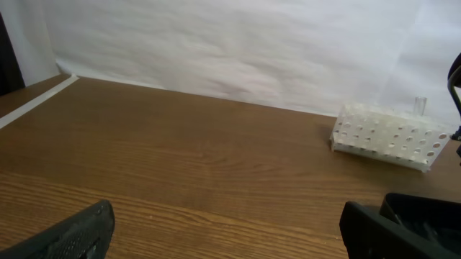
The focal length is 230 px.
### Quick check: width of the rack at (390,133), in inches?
3.8

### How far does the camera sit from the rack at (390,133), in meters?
0.427

